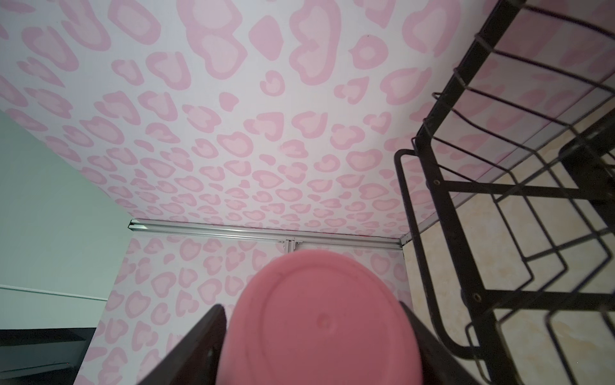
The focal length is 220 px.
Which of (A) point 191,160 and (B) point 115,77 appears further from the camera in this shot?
(A) point 191,160

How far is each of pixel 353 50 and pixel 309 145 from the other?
179mm

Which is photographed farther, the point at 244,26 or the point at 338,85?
the point at 338,85

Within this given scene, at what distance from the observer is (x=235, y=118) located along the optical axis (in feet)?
1.261

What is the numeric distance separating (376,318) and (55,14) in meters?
0.462

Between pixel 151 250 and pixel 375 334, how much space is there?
875 mm

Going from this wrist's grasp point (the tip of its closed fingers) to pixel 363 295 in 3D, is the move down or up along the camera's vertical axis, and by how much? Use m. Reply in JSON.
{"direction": "up", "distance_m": 0.017}

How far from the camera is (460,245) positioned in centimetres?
17.2

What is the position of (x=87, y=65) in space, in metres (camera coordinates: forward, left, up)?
(0.322, 0.327, 0.180)

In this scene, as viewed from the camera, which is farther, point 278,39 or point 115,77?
point 115,77

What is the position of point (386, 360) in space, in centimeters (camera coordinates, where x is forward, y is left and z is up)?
(6.2, -2.3, -4.5)

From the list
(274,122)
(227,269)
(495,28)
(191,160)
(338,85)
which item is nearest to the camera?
(495,28)

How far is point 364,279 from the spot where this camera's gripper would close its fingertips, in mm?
34

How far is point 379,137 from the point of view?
1.289 ft

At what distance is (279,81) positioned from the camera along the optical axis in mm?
319

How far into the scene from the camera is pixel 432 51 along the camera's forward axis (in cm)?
26.9

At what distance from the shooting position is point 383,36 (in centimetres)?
26.0

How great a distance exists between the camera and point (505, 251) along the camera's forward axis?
37.9 cm

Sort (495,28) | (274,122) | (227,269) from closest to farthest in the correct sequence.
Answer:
1. (495,28)
2. (274,122)
3. (227,269)

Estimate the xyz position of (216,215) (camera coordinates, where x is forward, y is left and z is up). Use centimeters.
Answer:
(71.2, 29.6, -6.8)

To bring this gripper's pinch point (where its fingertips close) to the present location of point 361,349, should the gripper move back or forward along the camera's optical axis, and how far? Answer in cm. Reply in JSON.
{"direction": "back", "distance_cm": 3.1}

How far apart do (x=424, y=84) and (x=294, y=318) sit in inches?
13.51

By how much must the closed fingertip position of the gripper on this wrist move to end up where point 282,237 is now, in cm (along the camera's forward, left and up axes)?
(67.0, 8.0, -9.4)

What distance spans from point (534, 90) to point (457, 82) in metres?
0.227

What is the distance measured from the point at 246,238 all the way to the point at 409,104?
2.086 feet

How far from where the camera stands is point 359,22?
0.820ft

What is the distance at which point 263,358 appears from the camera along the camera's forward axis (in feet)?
0.199
